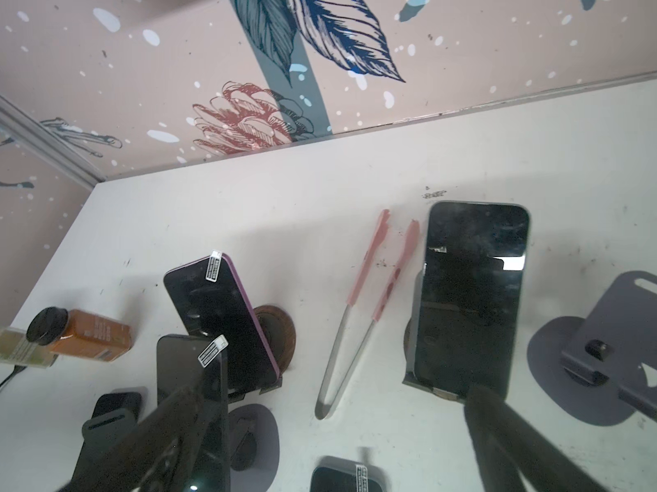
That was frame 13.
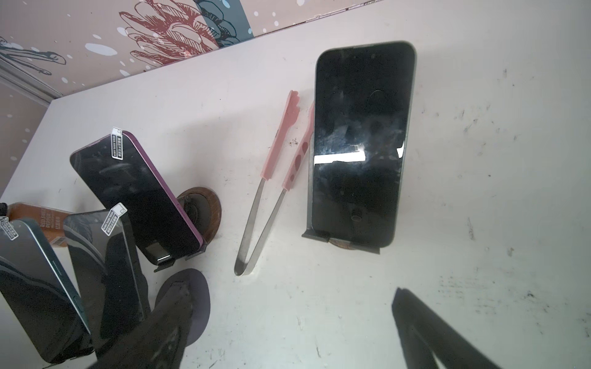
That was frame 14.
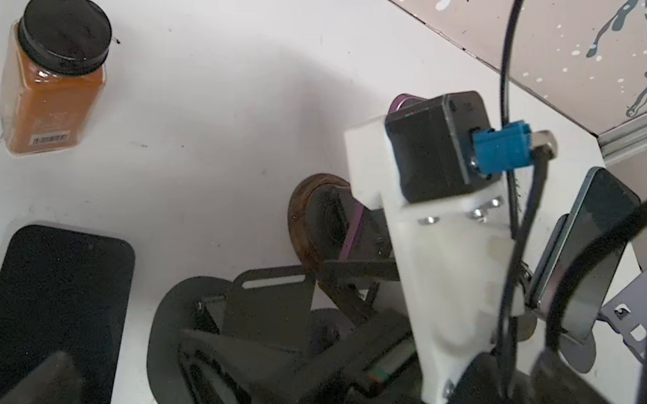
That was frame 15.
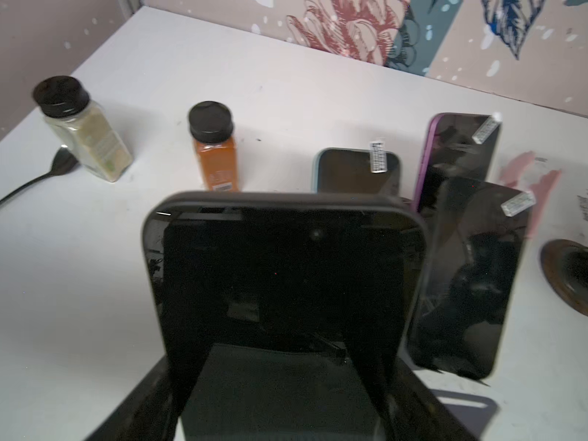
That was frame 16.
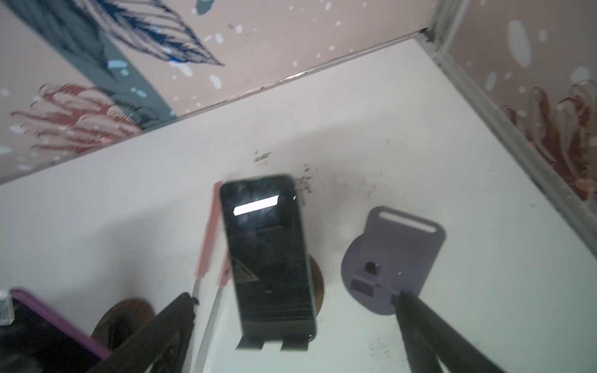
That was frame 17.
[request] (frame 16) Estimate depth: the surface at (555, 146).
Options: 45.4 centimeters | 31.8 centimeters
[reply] 45.4 centimeters
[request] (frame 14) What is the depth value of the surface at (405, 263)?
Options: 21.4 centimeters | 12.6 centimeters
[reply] 21.4 centimeters
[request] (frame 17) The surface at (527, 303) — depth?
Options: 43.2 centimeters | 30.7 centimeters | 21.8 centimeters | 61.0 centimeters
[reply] 21.8 centimeters
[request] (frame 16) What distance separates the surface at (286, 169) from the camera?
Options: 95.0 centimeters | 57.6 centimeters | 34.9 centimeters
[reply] 34.9 centimeters
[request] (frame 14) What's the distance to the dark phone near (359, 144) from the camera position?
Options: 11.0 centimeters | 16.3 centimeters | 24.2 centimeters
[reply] 16.3 centimeters
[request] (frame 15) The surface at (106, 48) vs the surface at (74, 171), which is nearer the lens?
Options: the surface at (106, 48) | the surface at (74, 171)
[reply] the surface at (106, 48)
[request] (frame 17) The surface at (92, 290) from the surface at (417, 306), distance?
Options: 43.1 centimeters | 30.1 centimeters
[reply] 43.1 centimeters
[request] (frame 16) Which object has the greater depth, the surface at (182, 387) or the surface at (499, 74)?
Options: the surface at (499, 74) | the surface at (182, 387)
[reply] the surface at (499, 74)
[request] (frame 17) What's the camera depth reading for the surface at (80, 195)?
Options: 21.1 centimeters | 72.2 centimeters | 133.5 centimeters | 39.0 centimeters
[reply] 39.0 centimeters
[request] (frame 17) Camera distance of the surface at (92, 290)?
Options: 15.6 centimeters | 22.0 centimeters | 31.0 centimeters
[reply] 31.0 centimeters
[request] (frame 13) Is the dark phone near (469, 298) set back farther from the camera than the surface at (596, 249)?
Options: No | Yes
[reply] No
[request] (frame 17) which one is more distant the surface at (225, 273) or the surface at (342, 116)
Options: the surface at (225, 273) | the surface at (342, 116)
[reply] the surface at (342, 116)
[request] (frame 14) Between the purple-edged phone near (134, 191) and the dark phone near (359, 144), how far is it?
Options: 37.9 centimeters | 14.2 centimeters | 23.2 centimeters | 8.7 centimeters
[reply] 23.2 centimeters
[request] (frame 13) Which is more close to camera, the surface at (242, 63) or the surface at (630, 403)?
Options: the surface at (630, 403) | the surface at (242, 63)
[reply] the surface at (630, 403)
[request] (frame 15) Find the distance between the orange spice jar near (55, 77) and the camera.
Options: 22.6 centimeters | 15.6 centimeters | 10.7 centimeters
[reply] 22.6 centimeters
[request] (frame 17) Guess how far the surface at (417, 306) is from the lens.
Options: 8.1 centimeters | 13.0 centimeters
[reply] 8.1 centimeters
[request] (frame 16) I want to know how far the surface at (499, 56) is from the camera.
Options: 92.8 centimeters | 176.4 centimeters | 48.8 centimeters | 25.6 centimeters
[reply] 48.8 centimeters
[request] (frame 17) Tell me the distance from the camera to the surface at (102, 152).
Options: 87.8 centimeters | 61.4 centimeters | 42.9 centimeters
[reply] 42.9 centimeters
